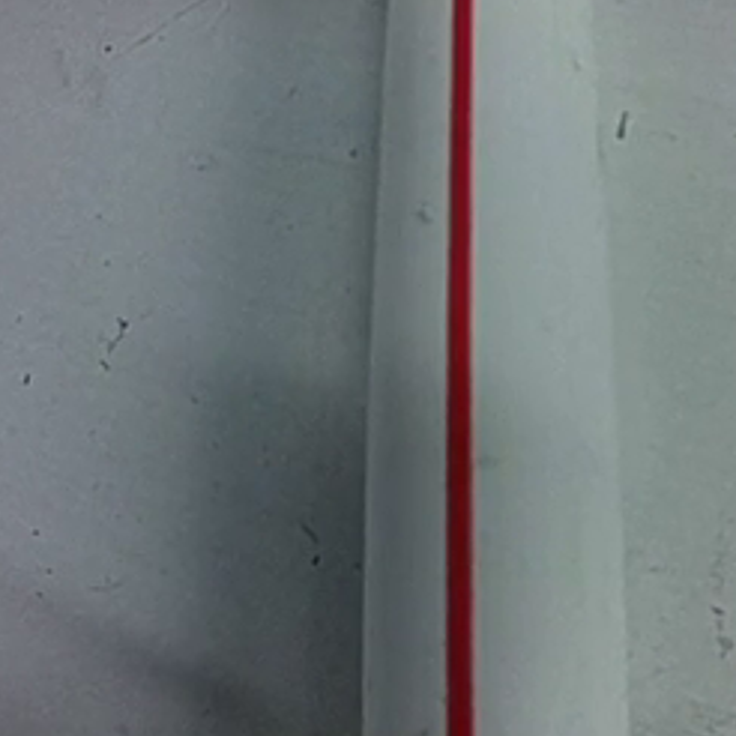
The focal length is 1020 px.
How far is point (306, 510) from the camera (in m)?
0.116
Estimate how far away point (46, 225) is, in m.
0.142
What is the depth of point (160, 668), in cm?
11.3
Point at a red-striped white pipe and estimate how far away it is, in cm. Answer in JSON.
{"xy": [498, 644], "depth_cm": 9.5}
